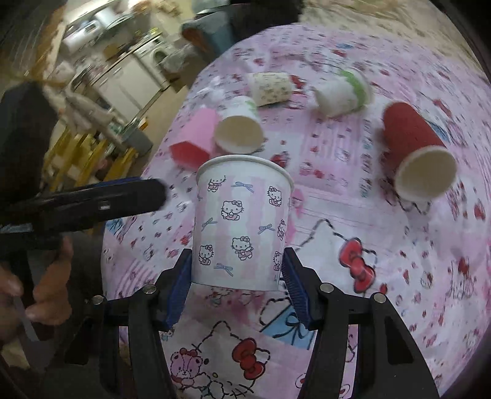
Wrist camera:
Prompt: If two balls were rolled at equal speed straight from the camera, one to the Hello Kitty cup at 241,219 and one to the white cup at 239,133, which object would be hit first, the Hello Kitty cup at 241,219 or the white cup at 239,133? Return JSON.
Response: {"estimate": "the Hello Kitty cup"}

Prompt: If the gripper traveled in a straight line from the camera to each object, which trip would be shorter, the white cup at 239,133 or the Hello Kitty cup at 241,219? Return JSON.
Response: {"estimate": "the Hello Kitty cup"}

